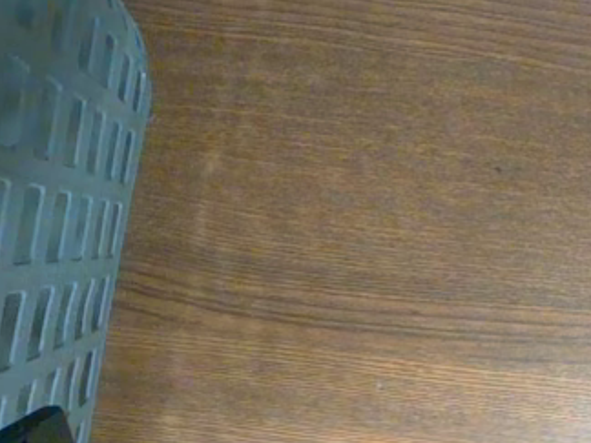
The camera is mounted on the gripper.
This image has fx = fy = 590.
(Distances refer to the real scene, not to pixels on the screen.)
The Euclidean distance from point (13, 263) to point (535, 288) measures 26.0cm.
Out of point (13, 263) and point (551, 431), the one further from the camera is point (551, 431).
Point (535, 288) sits 32.7cm from the camera.
From the lens, point (354, 332) is about 33.8cm away.
